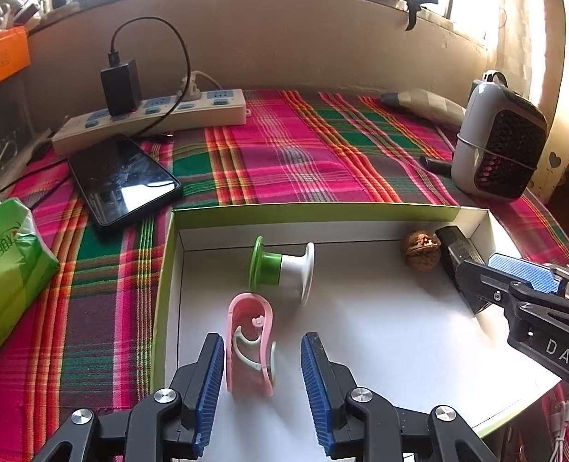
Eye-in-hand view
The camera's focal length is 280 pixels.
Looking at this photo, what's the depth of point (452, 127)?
40.3 cm

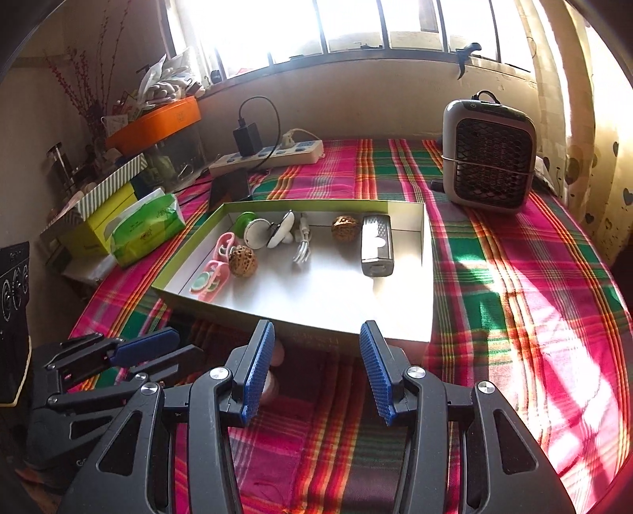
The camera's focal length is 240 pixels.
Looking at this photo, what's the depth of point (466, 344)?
14.5 cm

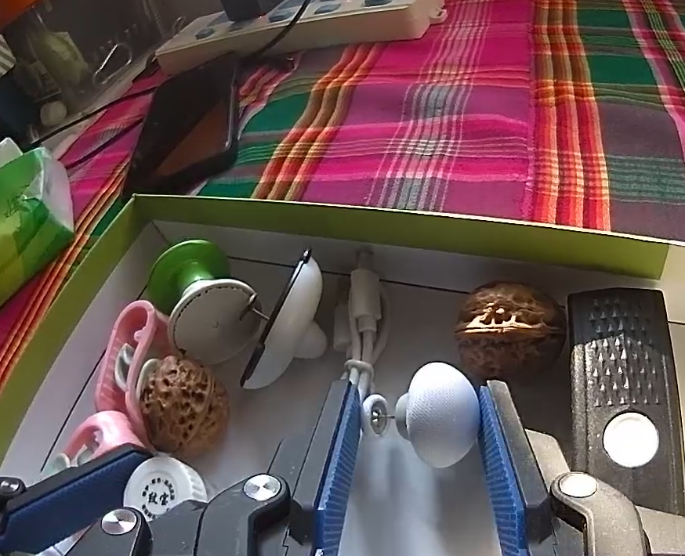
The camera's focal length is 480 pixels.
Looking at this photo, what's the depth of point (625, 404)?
9.4 cm

